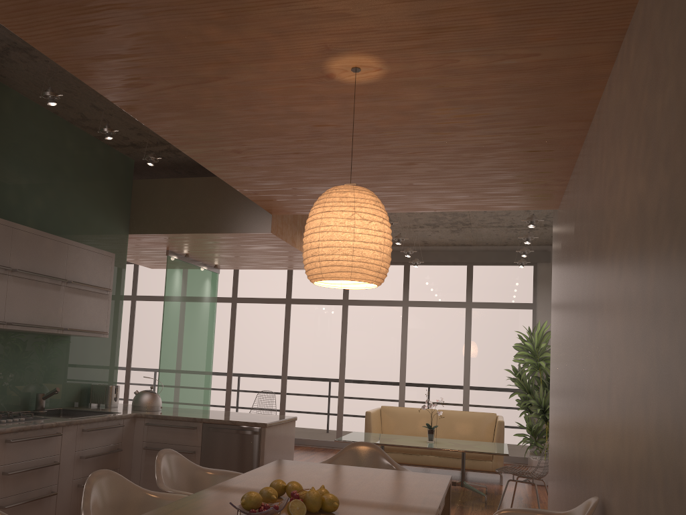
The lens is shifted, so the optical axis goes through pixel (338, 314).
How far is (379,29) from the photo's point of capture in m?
2.46

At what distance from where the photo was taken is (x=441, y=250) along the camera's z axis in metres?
9.67

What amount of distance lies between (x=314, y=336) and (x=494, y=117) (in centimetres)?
709

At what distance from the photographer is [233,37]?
2583mm

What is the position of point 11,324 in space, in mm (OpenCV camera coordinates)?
(-2263, 64, 4092)

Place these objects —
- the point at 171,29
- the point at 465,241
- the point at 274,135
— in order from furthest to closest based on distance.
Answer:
the point at 465,241 → the point at 274,135 → the point at 171,29

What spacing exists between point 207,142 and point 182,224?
2.20 metres

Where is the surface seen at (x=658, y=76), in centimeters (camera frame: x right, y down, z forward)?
(102, -76, 188)

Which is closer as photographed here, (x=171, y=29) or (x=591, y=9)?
(x=591, y=9)

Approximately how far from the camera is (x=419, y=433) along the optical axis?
27.0ft

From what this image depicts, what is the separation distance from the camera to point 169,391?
6.98 meters

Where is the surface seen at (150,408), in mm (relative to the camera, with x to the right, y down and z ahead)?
(-1679, 829, 5271)

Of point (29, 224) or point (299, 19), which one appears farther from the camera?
point (29, 224)

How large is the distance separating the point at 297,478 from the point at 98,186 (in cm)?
389

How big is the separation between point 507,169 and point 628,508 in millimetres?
2579

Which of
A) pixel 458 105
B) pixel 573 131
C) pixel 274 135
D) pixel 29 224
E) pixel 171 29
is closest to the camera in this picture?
pixel 171 29

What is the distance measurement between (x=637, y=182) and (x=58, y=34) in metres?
2.49

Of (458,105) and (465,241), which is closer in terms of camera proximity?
(458,105)

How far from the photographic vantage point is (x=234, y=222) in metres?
5.78

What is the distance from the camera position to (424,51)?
8.58 ft

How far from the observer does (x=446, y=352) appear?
9.49 m

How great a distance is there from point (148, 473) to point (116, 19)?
3638 millimetres

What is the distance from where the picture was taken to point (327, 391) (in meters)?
9.92
